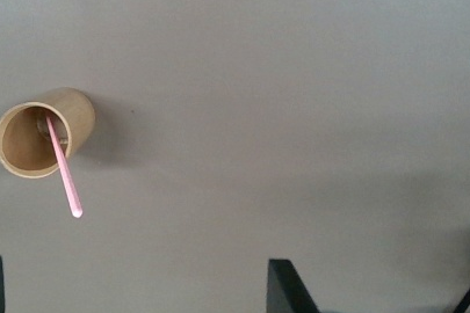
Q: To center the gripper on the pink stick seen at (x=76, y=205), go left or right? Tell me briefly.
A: Pretty sure it's left.
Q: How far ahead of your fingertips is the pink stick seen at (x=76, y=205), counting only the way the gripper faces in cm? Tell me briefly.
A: That'd be 23.5cm.
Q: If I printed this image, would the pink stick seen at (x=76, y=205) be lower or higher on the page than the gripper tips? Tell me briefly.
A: In the image, the pink stick seen at (x=76, y=205) appears higher than the gripper tips.
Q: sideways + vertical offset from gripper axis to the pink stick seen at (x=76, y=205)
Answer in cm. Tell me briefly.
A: Move the gripper 7.1cm to the left and 5.7cm down.
